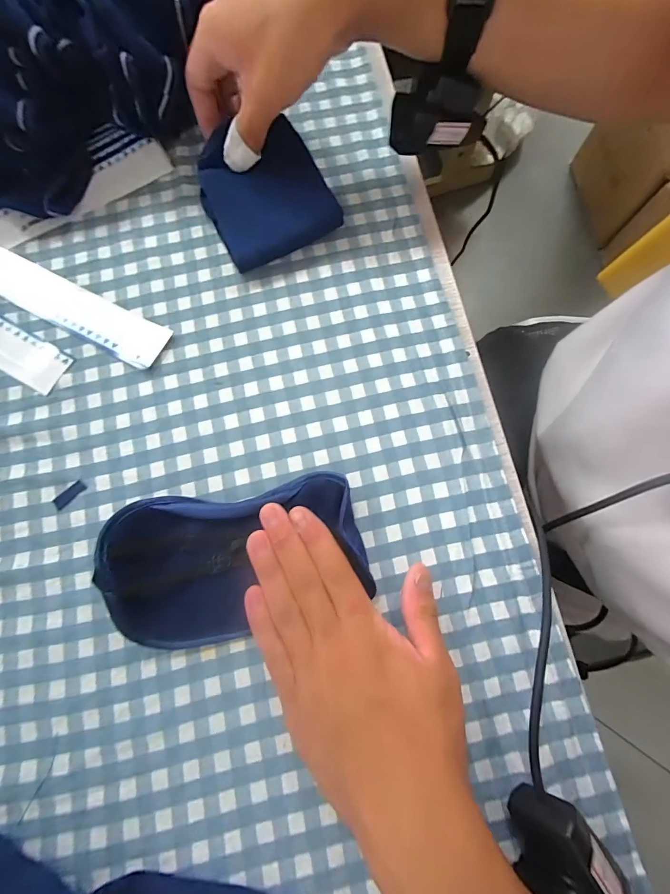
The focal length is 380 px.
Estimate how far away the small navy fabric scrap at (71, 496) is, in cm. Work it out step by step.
Edges: (55, 508), (84, 482)
Real span: about 2.6 cm
Span in the image = sqrt((84 - 55)^2 + (508 - 482)^2) = 39 px
Distance from the camera = focal length * real span / span in the image = 380 * 2.6 / 39 = 25.3 cm
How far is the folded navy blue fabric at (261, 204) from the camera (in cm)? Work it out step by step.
Edges: (226, 124), (296, 251)
Real span: about 11.3 cm
Span in the image = sqrt((296 - 226)^2 + (251 - 124)^2) = 145 px
Distance from the camera = focal length * real span / span in the image = 380 * 11.3 / 145 = 29.6 cm
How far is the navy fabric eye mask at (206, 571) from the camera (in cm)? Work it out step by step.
Edges: (95, 587), (362, 538)
Real span: about 16.7 cm
Span in the image = sqrt((362 - 95)^2 + (587 - 538)^2) = 271 px
Distance from the camera = focal length * real span / span in the image = 380 * 16.7 / 271 = 23.4 cm
